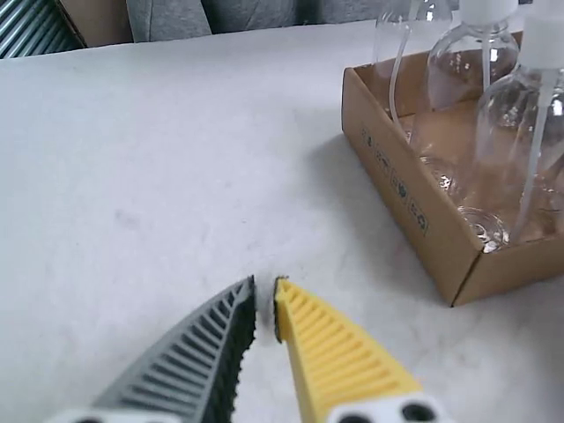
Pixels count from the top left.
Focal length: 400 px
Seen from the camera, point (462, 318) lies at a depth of 214 mm.
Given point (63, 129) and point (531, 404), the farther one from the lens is point (63, 129).
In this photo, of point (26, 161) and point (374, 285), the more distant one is point (26, 161).
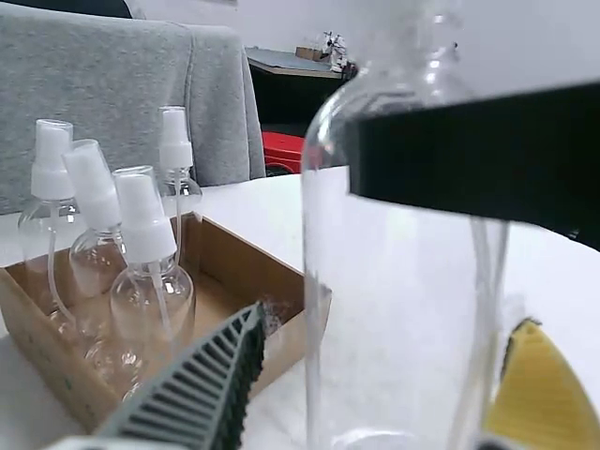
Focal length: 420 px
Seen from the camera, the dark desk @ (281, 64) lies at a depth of 1750 mm.
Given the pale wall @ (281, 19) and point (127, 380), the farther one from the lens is the pale wall @ (281, 19).
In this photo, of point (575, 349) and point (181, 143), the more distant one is point (575, 349).
